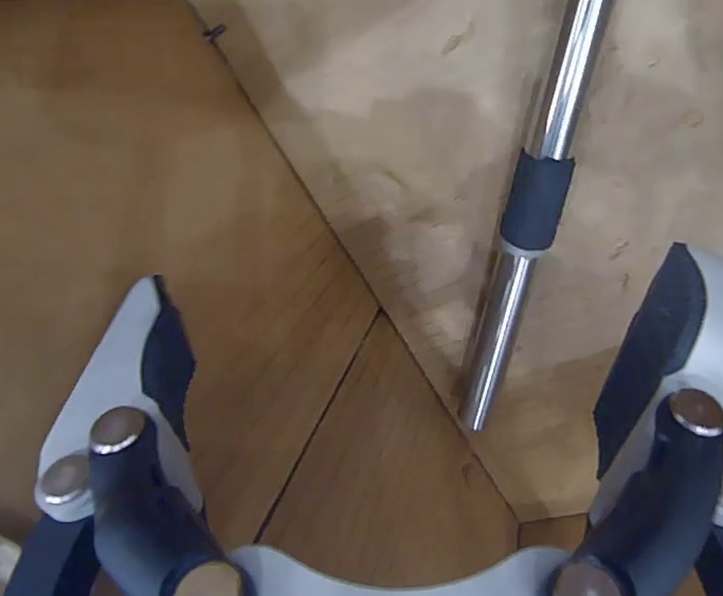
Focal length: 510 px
| the black collar at column 538, row 203 depth from viewpoint | 164 millimeters |
| camera depth of the surface at column 232, row 509 | 158 millimeters |
| the box walls at column 25, row 126 range from camera | 132 millimeters |
| the surface at column 271, row 156 depth value | 202 millimeters |
| the surface at column 536, row 74 camera range | 158 millimeters |
